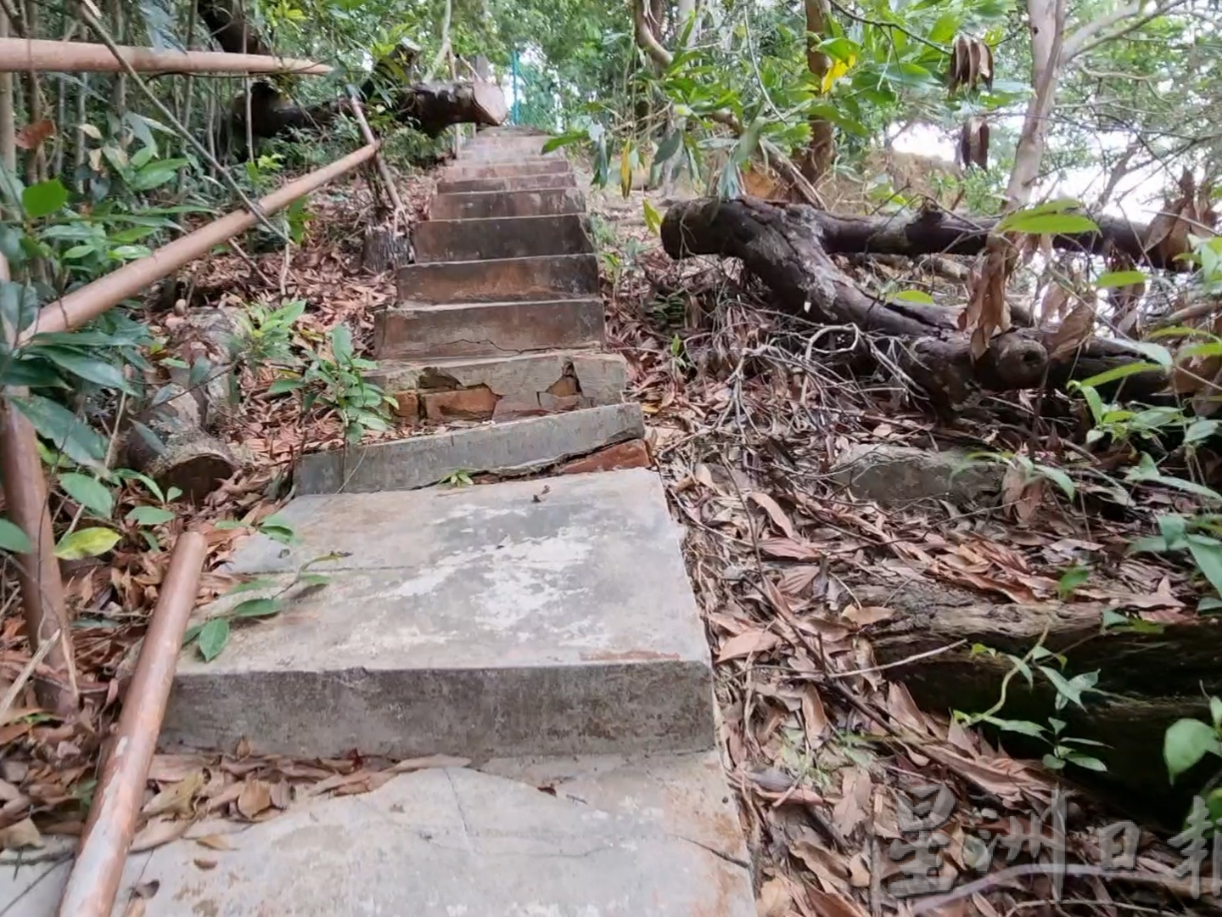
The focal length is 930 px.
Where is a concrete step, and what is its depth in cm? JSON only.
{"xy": [463, 621], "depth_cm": 148.4}
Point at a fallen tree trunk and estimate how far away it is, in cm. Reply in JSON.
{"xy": [915, 325], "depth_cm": 255.4}
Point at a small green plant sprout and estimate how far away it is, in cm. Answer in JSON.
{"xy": [252, 607], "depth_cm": 152.2}
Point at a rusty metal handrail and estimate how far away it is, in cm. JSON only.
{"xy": [109, 60], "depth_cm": 157.1}
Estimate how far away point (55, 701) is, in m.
1.374
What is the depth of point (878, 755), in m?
1.560
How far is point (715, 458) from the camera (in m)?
2.324
